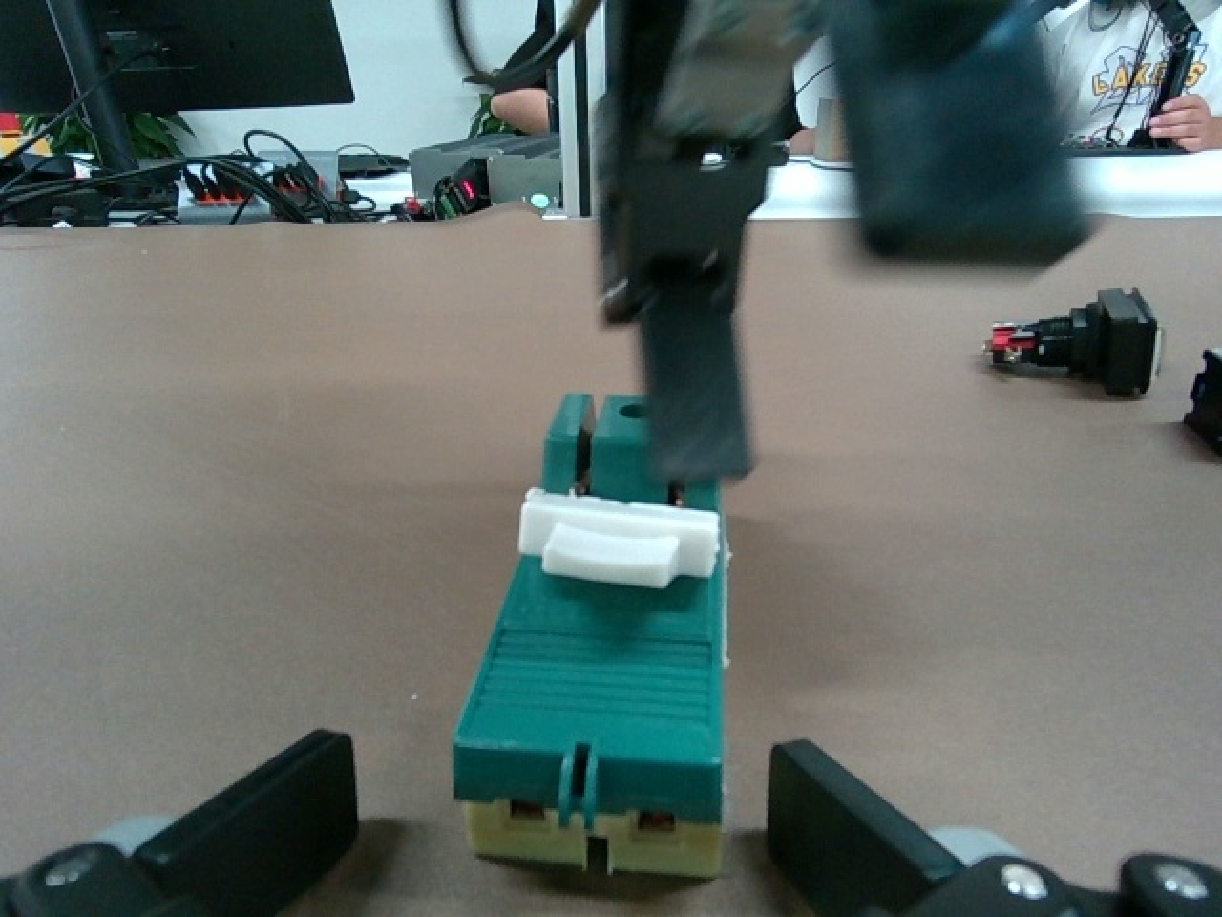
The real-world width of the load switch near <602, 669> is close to 4.2 cm.
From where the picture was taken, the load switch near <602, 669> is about 12.8 cm away.
